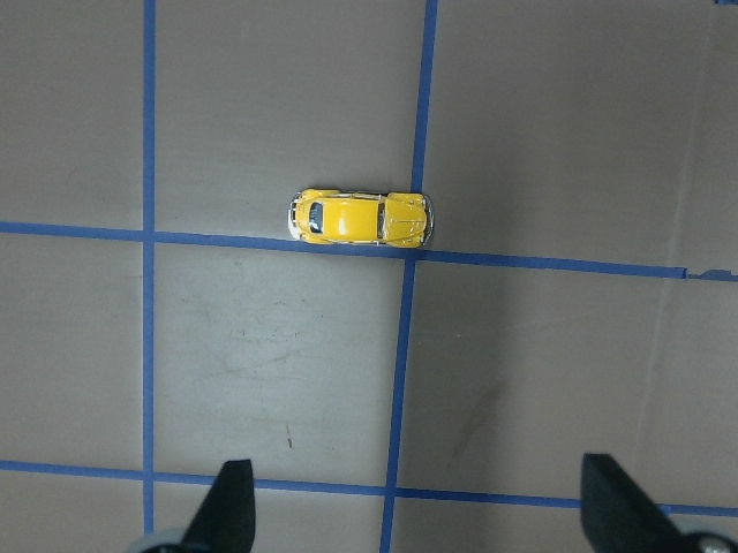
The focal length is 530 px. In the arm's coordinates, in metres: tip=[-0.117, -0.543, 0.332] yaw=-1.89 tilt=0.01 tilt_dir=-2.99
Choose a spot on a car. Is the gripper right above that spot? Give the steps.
Car: pixel (396, 219)
Spot straight below the gripper: (386, 295)
Gap right in the picture ≈ 0.008 m
Gap up in the picture ≈ 0.070 m
Picture right, in the arm's axes = (cos(yaw), sin(yaw)) = (cos(-1.89), sin(-1.89)) = (-0.314, -0.949)
Picture up, in the arm's axes = (-sin(yaw), cos(yaw)) = (0.949, -0.314)
Move = gap right × picture right + gap up × picture up = 0.008 × (-0.314, -0.949) + 0.070 × (0.949, -0.314) = (0.064, -0.030) m
Target = tip + move = (-0.117, -0.543) + (0.064, -0.030) = (-0.053, -0.573) m
Distance to move = √(0.064² + (-0.030)²) = 0.071 m
Lined up (within 0.02 m)? 0.071 ≥ 0.02, so no
